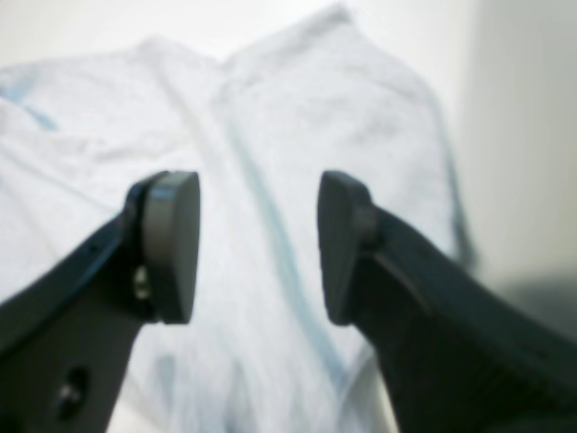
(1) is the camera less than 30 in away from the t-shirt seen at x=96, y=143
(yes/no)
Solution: yes
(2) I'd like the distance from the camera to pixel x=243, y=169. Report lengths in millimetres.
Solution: Roughly 301 mm.
